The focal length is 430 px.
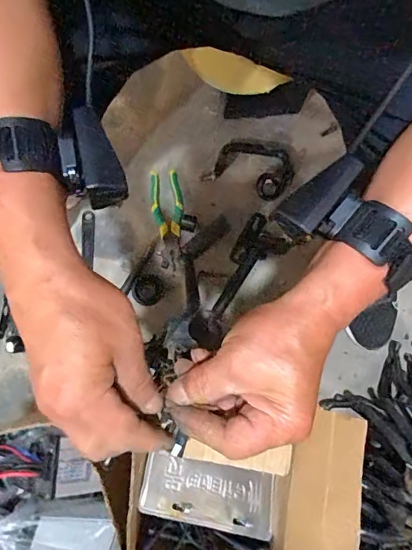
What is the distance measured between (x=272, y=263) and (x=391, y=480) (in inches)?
15.43

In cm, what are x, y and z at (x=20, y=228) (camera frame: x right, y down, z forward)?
(-10.9, -2.7, 25.0)

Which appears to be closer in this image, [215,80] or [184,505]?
[184,505]

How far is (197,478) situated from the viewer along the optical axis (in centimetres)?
48.3

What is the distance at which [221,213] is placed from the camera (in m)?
0.823

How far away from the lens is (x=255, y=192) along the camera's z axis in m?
0.832

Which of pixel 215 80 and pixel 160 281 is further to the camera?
pixel 160 281

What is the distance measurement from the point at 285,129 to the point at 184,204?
0.849ft

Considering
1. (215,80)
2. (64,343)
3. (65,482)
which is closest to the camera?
(64,343)

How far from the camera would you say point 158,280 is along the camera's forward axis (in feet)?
2.574

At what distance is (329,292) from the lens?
0.286 metres

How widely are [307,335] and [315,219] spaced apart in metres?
0.086

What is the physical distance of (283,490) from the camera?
50.8 cm

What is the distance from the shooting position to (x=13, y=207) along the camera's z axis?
0.825 feet

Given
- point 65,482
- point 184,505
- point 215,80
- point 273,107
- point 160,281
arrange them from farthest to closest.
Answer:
point 273,107 > point 160,281 > point 215,80 > point 65,482 > point 184,505

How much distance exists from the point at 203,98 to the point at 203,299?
405 mm

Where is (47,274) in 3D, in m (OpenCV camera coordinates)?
(-0.091, -0.001, 0.246)

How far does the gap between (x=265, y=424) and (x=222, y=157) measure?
25.55 inches

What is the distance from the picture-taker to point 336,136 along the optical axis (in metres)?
0.840

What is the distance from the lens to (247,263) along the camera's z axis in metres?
0.801

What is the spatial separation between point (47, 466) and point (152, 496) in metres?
0.143

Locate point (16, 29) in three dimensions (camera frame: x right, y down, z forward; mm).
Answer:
(-123, -160, 275)
